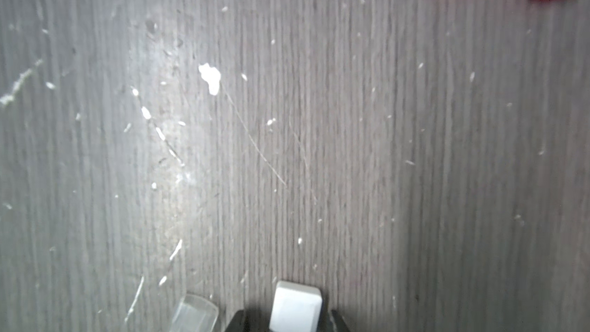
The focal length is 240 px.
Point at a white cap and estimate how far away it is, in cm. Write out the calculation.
Pixel: (295, 311)
Edge pixels: (272, 305), (320, 315)
Span in pixels = √((320 − 272)² + (315 − 305)²) = 49 px
Physical span ≈ 1.8 cm
Depth = focal length × physical span ÷ span in pixels = 240 × 1.8 ÷ 49 = 8.8 cm
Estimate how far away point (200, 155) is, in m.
0.091
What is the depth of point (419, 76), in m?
0.087
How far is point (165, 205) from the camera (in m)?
0.093
